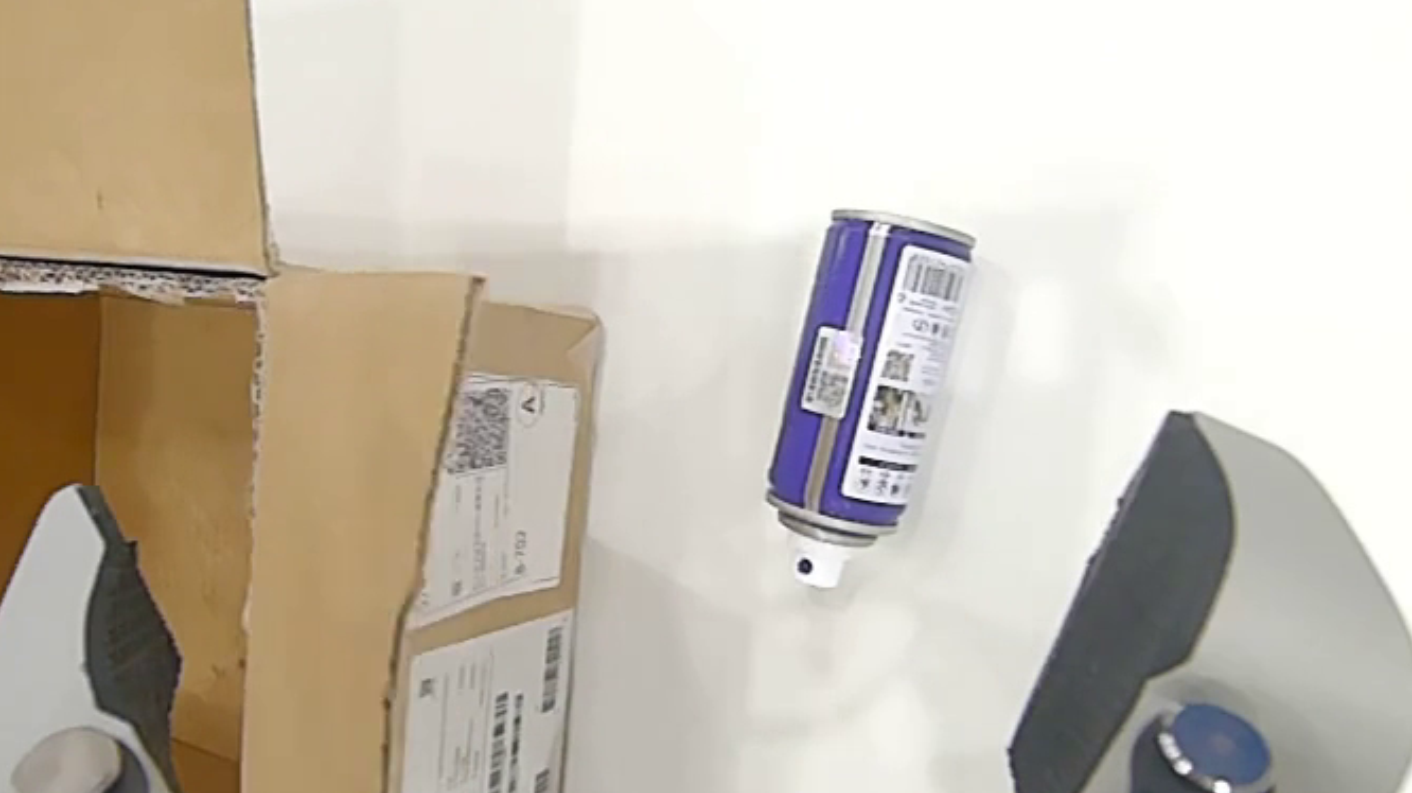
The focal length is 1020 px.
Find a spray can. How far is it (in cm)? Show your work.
Pixel: (874, 391)
Endpoints: (817, 585), (906, 222)
Size in the image = sqrt((906 - 817)^2 + (585 - 222)^2) = 374 px
True size: about 11.8 cm
Distance = focal length * true size / size in the image = 1020 * 11.8 / 374 = 32.2 cm
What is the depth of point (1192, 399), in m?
0.300
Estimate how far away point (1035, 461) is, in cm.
32.0
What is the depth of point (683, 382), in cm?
37.6
